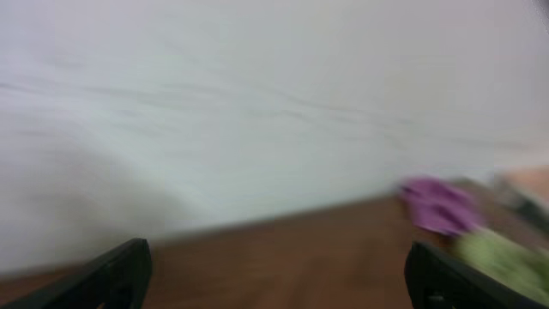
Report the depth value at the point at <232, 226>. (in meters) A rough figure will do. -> 0.33 m
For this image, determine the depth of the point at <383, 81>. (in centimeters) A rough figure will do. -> 32 cm
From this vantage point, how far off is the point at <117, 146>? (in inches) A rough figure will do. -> 8 in
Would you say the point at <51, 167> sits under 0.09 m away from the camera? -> nope
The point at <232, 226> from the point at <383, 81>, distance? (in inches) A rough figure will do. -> 10 in
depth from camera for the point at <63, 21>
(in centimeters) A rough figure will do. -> 16 cm
